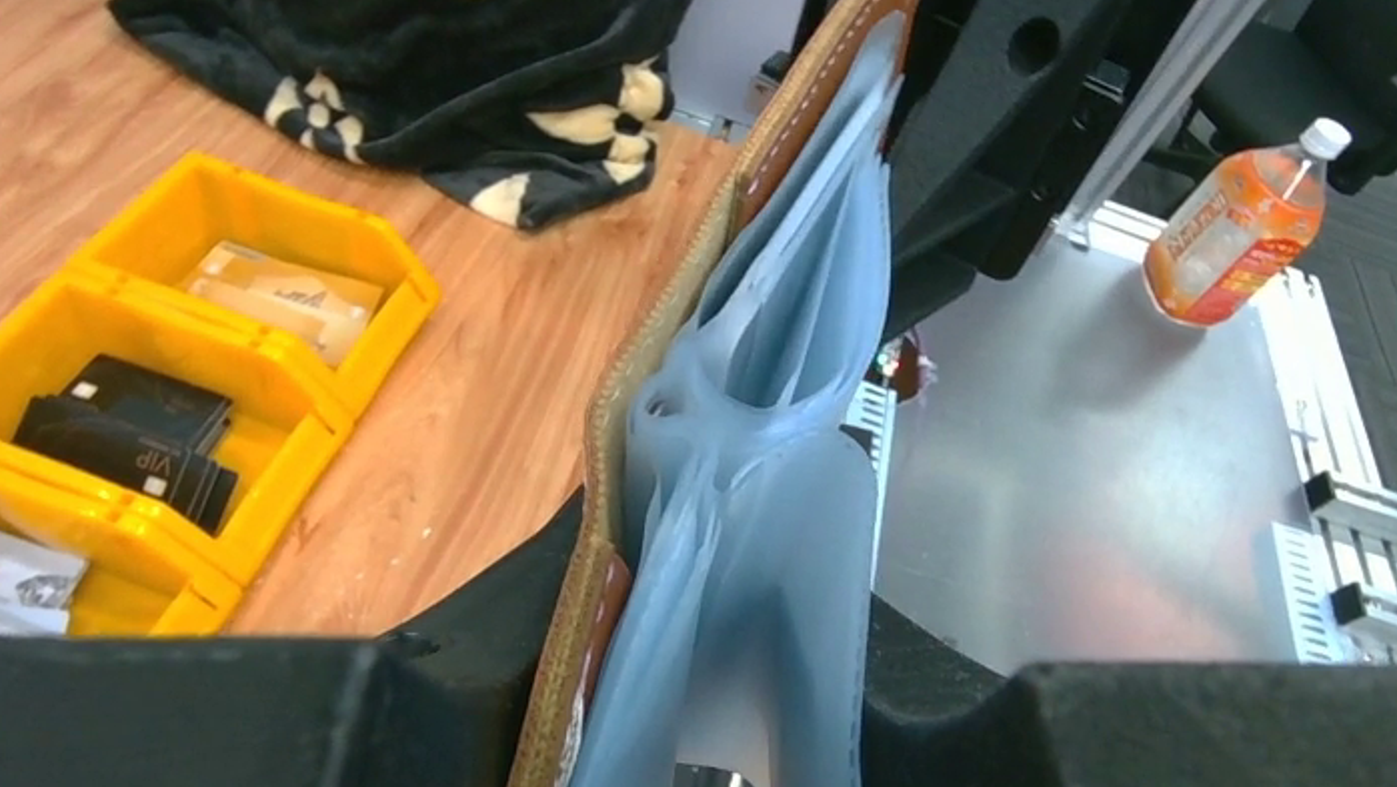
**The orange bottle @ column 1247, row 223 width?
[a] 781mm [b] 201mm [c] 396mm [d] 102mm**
d

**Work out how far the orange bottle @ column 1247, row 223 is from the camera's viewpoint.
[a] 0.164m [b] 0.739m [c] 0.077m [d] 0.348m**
b

